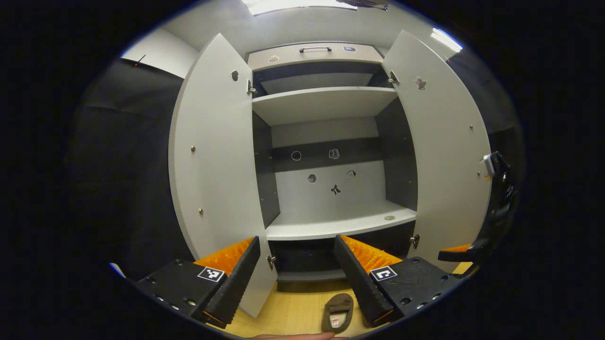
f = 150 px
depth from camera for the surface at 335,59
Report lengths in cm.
38.0
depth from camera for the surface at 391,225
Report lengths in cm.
35.4
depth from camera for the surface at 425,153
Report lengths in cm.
30.9
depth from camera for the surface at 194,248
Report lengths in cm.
14.7
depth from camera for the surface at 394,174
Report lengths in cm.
51.6
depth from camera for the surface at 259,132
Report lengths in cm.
47.7
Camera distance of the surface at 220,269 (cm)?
7.5
